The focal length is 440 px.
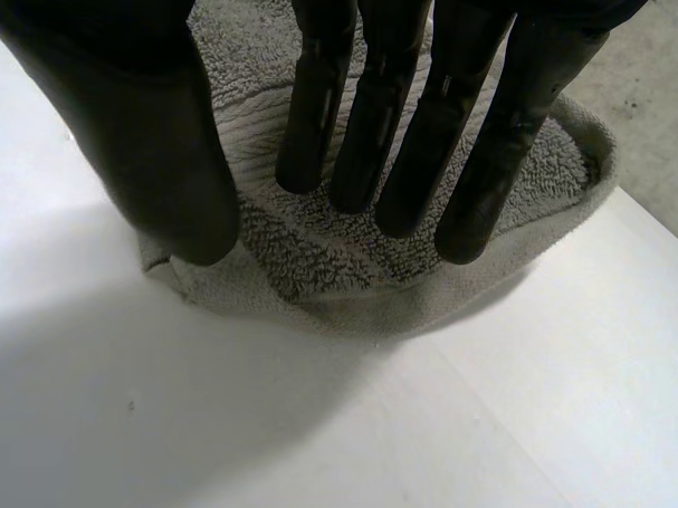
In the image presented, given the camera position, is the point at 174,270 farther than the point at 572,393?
No

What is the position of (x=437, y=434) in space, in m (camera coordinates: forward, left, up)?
(0.136, -0.030, -0.056)

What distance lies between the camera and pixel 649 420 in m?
0.208

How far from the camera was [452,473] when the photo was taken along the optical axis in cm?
13.1

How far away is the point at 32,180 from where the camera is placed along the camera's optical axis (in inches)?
4.97

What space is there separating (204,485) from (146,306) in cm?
4.7

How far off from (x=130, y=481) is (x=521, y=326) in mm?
166

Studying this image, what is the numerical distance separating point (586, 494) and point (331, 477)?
10.2cm

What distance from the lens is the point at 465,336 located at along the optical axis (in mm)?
172

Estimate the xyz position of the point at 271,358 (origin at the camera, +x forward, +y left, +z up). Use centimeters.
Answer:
(12.4, 1.9, -3.0)

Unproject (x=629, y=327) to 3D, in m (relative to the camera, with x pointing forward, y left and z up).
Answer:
(0.262, -0.171, -0.044)

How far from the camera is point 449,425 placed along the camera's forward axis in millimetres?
141

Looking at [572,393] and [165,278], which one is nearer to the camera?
[165,278]

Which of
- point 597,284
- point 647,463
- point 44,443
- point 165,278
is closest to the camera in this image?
point 44,443

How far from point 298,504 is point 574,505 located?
102mm

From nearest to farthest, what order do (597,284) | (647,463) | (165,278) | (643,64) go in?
(165,278) < (647,463) < (597,284) < (643,64)

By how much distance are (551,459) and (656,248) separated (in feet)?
1.256

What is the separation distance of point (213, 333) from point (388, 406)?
57 millimetres

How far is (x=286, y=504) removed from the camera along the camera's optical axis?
0.103 meters

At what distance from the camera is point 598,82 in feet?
1.872

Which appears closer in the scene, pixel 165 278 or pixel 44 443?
pixel 44 443

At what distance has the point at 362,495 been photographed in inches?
4.45

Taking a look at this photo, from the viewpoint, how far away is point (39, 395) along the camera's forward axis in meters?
0.093
